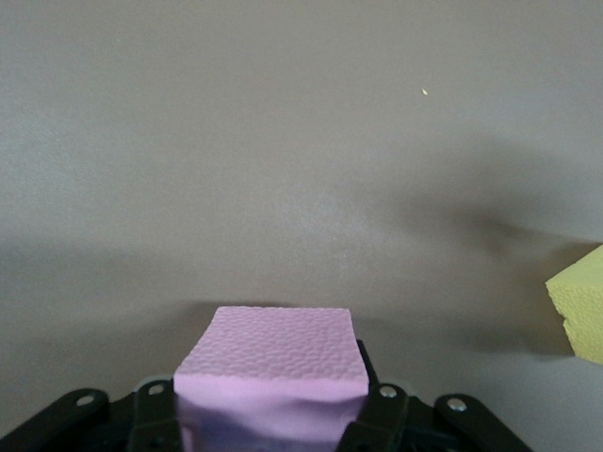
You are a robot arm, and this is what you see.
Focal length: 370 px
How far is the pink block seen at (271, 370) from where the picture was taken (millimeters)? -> 114 mm
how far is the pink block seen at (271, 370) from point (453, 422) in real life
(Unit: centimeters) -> 5.4 cm
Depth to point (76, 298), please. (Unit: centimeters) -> 17.9 cm
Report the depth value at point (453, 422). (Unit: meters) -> 0.098 m
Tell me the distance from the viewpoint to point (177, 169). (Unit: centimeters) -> 19.3 cm
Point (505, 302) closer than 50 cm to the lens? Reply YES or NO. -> YES
